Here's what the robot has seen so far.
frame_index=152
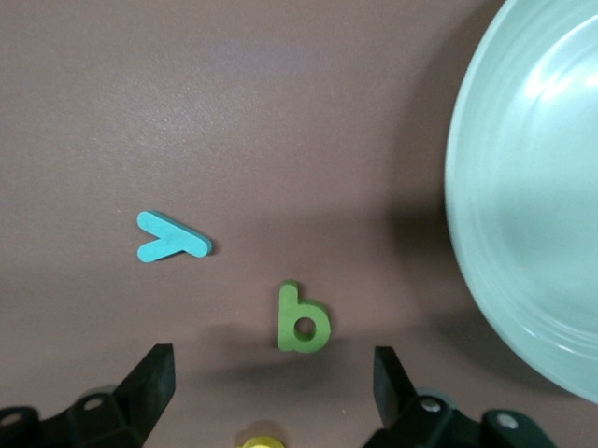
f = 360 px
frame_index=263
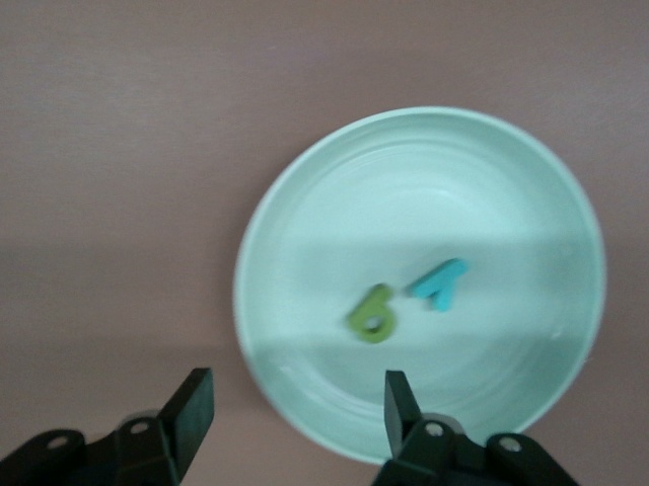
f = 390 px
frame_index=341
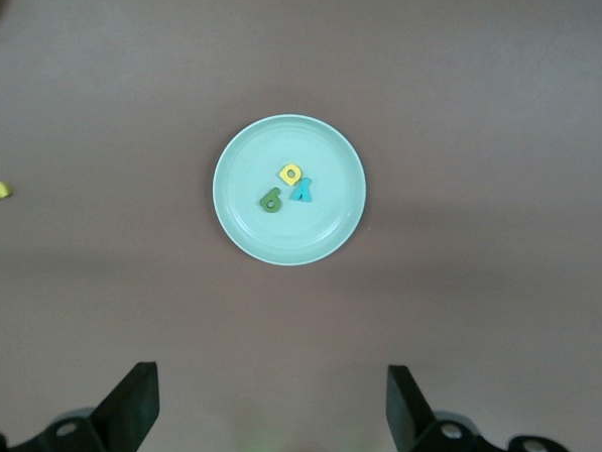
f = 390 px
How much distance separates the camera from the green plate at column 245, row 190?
52.3 centimeters
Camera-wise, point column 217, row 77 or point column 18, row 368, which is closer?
point column 217, row 77
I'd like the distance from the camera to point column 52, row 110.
49.2 centimeters
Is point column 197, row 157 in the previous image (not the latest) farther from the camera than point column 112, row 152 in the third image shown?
no
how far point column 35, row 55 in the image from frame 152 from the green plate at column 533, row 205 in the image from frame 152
23.2 centimeters
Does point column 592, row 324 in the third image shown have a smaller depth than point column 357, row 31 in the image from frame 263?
no
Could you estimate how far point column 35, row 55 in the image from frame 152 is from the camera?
16.3 centimeters
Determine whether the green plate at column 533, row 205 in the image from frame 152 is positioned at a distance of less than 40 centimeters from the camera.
yes
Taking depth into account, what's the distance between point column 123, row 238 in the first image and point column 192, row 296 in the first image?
4.3 centimeters
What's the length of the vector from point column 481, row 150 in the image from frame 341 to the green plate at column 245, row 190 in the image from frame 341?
32.3 centimeters
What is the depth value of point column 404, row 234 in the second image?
22.5 centimeters
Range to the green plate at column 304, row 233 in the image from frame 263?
21.9 centimeters
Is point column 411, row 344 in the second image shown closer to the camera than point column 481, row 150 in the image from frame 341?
yes
